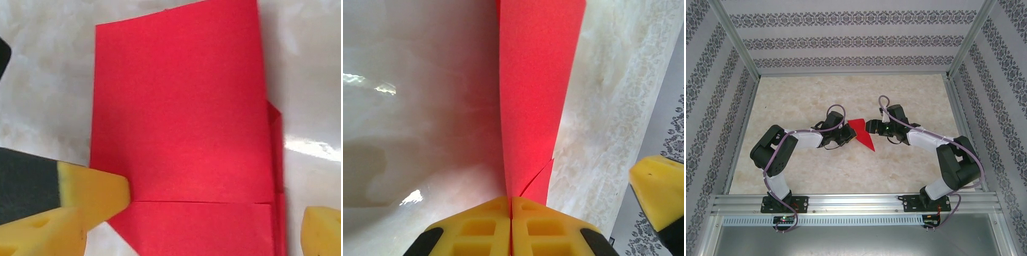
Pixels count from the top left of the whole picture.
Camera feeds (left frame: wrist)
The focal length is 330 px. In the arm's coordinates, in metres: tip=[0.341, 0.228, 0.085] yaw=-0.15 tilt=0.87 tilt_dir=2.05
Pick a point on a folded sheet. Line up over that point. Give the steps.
Folded sheet: at (184, 111)
Spot straight below the gripper: (280, 202)
Gap right in the image: about -0.043 m
Gap up in the image: about 0.044 m
Image right, in the arm's axes = (cos(yaw), sin(yaw)) = (cos(-0.15), sin(-0.15)) = (0.989, -0.149)
Image up, in the arm's axes = (-sin(yaw), cos(yaw)) = (0.149, 0.989)
Move = gap right * image right + gap up * image up = -0.043 * (0.989, -0.149) + 0.044 * (0.149, 0.989) = (-0.036, 0.050) m
New position = tip + move = (0.341, 0.228) + (-0.036, 0.050) = (0.305, 0.278) m
Length of the move = sqrt((-0.036)^2 + 0.050^2) = 0.062 m
Lined up to begin with (within 0.02 m)? 0.062 >= 0.02, so no
